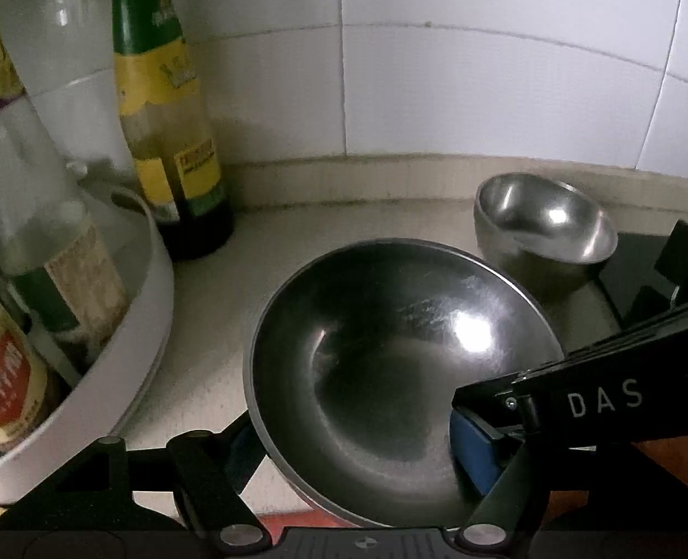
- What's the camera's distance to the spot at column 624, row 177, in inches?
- Roughly 13.3 inches
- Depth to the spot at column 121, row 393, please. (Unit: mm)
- Roughly 192 millimetres
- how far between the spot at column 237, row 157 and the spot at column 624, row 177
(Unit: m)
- Roughly 0.369 metres
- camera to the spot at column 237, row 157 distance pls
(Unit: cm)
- Roughly 34.2 centimetres
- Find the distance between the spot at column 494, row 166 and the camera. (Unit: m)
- Roughly 0.342 metres
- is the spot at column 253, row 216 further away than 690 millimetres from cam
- No
